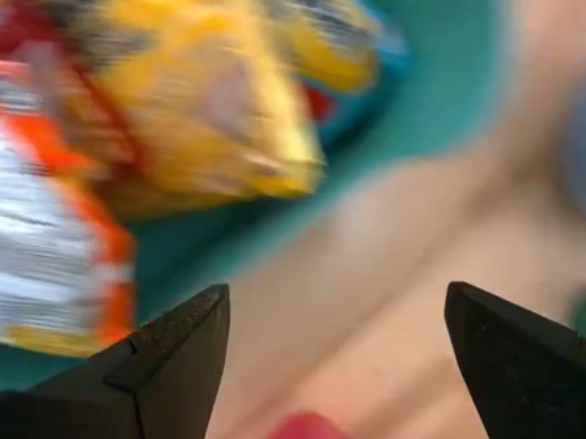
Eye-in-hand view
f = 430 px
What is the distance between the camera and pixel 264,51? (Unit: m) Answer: I'd say 0.169 metres.
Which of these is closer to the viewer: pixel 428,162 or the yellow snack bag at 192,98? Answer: I'd say the yellow snack bag at 192,98.
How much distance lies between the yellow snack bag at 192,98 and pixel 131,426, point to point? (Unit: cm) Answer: Straight line: 13.9 centimetres.
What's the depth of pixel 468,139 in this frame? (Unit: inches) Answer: It's roughly 10.5 inches from the lens.
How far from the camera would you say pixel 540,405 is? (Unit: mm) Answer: 70 millimetres.
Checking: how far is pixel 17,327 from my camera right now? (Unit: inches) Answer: 6.1 inches from the camera.
